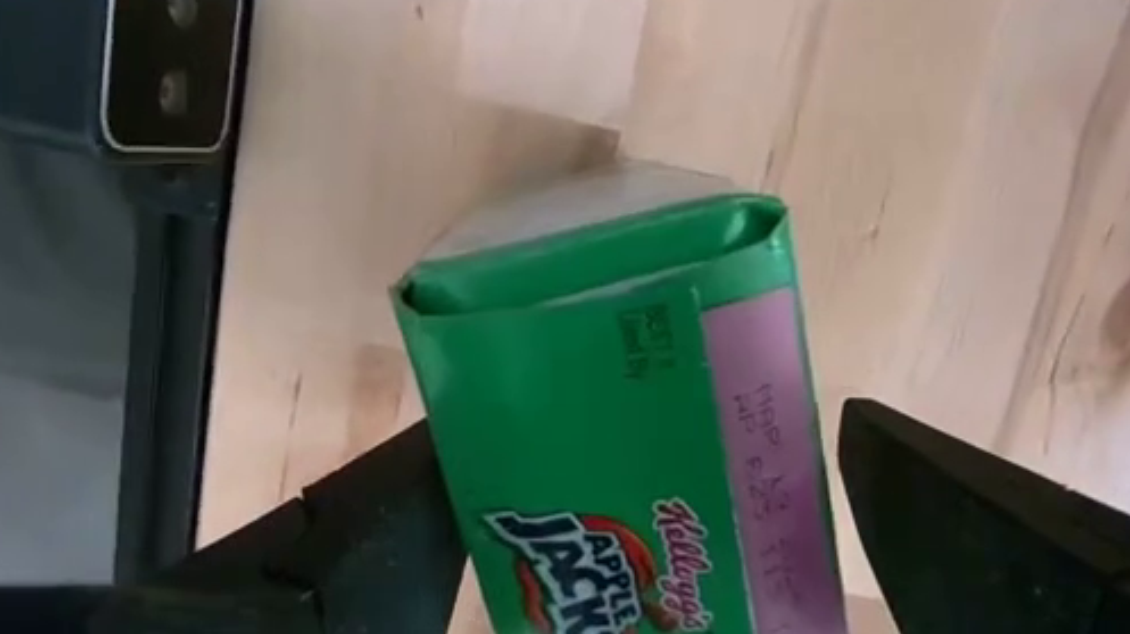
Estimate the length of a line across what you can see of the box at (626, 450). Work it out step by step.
Real size ~ 4.1 cm
Endpoints: (443, 476), (814, 424)
Size in pixels = sqrt((814 - 443)**2 + (476 - 424)**2) = 375 px
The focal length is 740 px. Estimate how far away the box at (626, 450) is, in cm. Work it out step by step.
Depth = focal length * real size / size in pixels = 740 * 4.1 / 375 = 8.1 cm
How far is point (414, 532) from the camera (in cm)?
7.9
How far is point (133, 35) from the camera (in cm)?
13.5
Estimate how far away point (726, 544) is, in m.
0.080
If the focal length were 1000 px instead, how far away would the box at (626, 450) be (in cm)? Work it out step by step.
Depth = focal length * real size / size in pixels = 1000 * 4.1 / 375 = 10.9 cm
